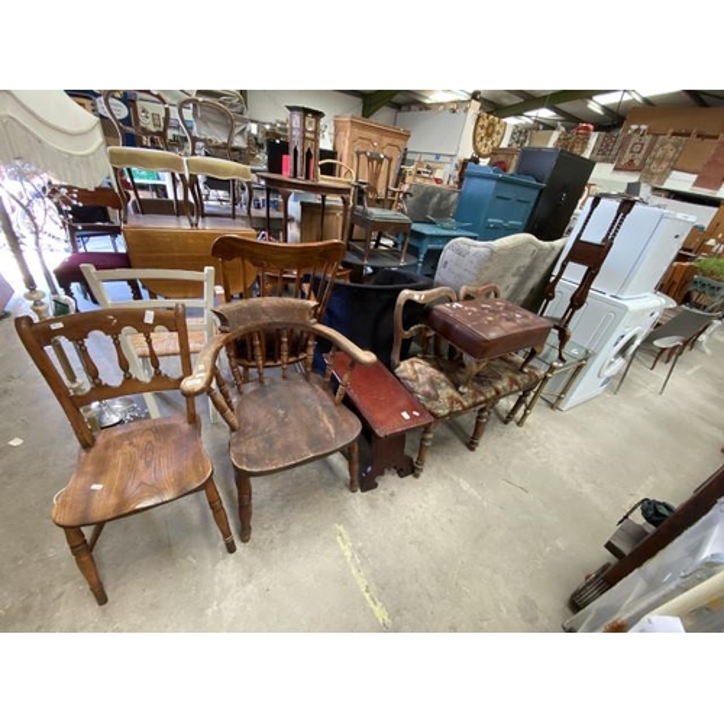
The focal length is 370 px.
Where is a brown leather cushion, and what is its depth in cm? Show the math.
Pixel: (488, 326)
Edge pixels: (427, 322), (549, 332)
Size in pixels = √((549 - 427)² + (332 - 322)²) = 122 px
Physical size ≈ 43.5 cm
Depth = focal length × physical size / size in pixels = 370 × 43.5 / 122 = 131.9 cm
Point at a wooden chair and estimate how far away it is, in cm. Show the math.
Pixel: (120, 448)
Edge pixels: (97, 312), (106, 601)
Size in pixels = √((106 - 97)² + (601 - 312)²) = 289 px
Physical size ≈ 74.6 cm
Depth = focal length × physical size / size in pixels = 370 × 74.6 / 289 = 95.5 cm
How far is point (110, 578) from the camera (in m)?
1.052
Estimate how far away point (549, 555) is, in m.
1.271
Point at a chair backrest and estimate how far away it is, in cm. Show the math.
Pixel: (274, 349)
Edge pixels: (184, 382), (371, 352)
Size in pixels = √((371 - 184)² + (382 - 352)²) = 189 px
Physical size ≈ 62.5 cm
Depth = focal length × physical size / size in pixels = 370 × 62.5 / 189 = 122.4 cm
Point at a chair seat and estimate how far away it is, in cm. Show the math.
Pixel: (133, 471)
Edge pixels: (52, 510), (200, 439)
Size in pixels = √((200 - 52)² + (510 - 439)²) = 164 px
Physical size ≈ 42.1 cm
Depth = focal length × physical size / size in pixels = 370 × 42.1 / 164 = 95.0 cm
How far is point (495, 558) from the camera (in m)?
1.239
